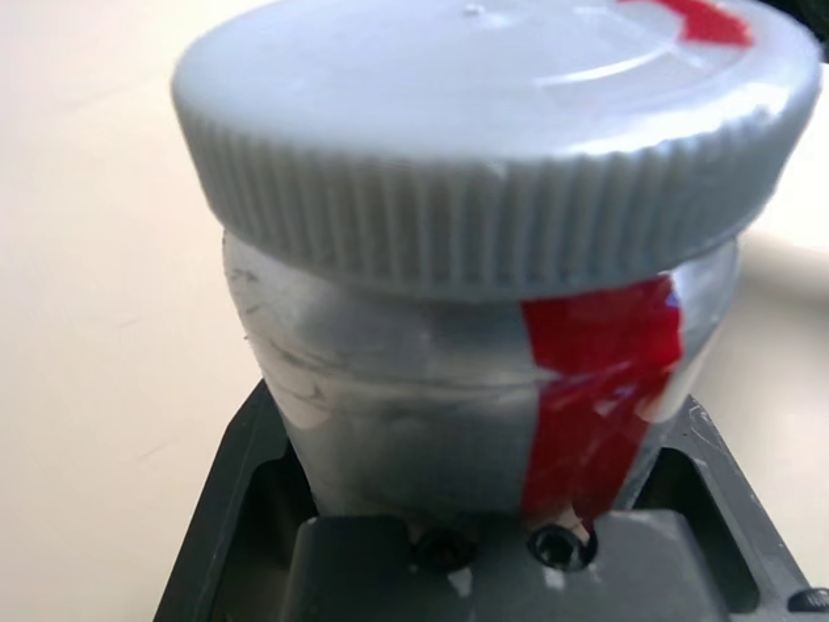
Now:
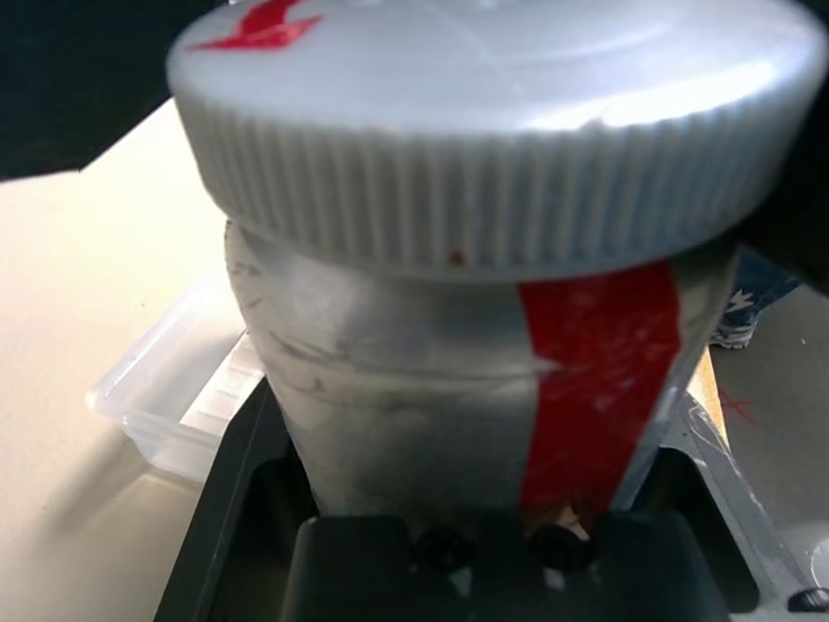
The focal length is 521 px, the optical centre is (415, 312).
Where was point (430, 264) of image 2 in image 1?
moved
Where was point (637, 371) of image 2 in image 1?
on the gripper
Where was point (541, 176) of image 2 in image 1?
moved
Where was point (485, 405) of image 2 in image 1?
moved
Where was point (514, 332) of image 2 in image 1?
moved
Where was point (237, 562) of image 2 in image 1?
on the gripper
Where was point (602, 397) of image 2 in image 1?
on the gripper
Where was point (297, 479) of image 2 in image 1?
on the gripper
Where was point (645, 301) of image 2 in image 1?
on the gripper
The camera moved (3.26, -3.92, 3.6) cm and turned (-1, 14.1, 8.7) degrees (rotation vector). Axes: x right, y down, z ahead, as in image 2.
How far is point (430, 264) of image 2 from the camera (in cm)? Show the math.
Same point in image 1: it moved, so can't triangulate
Depth by eye ≈ 4.8 cm
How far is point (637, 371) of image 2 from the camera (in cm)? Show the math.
Same point in image 1: it moves with the camera, so can't triangulate
Depth by eye ≈ 5.7 cm
